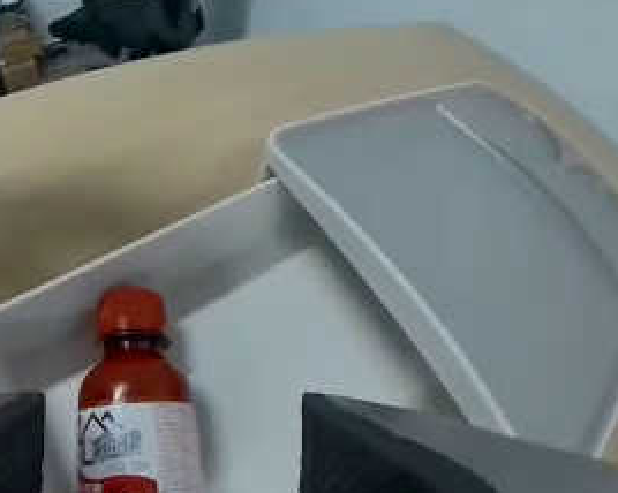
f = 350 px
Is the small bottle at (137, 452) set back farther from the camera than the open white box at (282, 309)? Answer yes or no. no
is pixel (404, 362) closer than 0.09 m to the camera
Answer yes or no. no
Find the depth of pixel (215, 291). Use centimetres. about 18.0 cm
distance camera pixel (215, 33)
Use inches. about 57.5 in
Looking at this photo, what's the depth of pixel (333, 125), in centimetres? about 19.8 cm
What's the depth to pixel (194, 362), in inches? about 6.2 in
